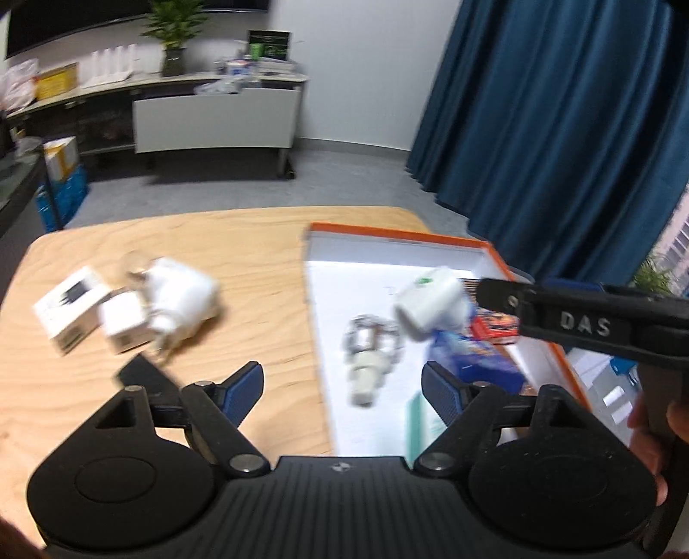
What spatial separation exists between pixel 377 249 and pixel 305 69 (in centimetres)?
142.1

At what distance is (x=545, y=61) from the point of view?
76.3 cm

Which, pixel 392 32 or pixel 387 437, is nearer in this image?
pixel 387 437

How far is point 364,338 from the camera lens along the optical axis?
0.259m

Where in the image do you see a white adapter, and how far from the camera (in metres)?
(431, 301), 0.277 metres

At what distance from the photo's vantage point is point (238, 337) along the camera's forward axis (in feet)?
0.864

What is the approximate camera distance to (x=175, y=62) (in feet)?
2.953

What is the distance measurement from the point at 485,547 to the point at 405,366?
0.243 metres

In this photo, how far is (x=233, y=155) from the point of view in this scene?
1.404 metres

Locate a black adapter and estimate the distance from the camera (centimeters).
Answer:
(144, 376), 19.3 centimeters

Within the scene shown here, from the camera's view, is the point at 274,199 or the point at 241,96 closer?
the point at 241,96

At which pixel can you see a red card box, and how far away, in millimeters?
[495,325], 304 millimeters

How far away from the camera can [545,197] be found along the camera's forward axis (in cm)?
95.3

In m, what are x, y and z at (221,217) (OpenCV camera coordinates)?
(-0.154, -0.097, 0.381)

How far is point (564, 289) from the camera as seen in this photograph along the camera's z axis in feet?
0.339

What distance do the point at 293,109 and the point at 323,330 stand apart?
3.397 feet

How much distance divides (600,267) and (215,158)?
1.633 meters

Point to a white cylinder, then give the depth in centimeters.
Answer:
(366, 379), 23.1 centimeters

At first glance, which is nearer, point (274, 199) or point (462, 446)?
point (462, 446)

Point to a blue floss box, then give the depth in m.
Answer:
(474, 357), 0.212 m

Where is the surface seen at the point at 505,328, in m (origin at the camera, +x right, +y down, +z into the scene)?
(0.174, 0.038, 0.306)

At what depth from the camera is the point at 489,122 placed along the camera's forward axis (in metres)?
1.134

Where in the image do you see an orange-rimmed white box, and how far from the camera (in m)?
(405,235), 0.350 m
